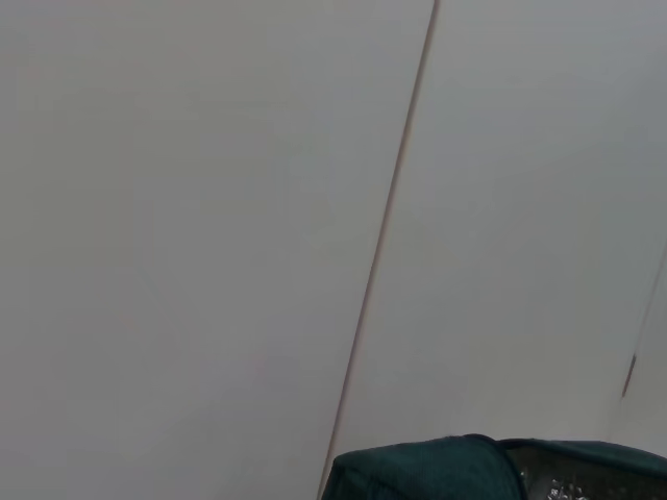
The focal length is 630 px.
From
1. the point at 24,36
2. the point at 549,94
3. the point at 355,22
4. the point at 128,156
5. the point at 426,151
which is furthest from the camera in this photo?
the point at 549,94

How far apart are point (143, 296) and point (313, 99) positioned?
0.421ft

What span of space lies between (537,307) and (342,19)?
11.19 inches

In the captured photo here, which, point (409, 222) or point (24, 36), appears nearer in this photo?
point (24, 36)

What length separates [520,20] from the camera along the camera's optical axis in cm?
40.5

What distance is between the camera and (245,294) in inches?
12.82

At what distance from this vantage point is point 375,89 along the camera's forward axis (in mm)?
346

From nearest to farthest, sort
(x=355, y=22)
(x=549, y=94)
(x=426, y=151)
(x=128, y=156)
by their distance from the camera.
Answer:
(x=128, y=156) < (x=355, y=22) < (x=426, y=151) < (x=549, y=94)

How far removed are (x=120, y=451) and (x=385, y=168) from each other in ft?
0.67

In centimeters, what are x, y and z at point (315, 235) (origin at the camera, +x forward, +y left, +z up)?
(34.4, 0.6, 0.9)

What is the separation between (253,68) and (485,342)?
271 millimetres

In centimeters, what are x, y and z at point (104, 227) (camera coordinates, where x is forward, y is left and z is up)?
(27.3, 9.5, 1.1)

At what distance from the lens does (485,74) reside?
397mm

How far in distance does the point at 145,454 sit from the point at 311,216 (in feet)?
0.48

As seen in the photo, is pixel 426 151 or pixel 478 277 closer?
pixel 426 151

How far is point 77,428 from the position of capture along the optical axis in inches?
11.33

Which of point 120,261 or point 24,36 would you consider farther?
point 120,261

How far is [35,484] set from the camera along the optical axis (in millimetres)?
283

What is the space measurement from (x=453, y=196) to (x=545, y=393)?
0.745ft

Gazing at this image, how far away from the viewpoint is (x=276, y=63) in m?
0.30

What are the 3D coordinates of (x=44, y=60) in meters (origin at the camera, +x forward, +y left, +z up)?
(0.244, 0.107, 0.073)

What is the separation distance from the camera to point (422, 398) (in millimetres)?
436

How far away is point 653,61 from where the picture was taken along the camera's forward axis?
515 millimetres
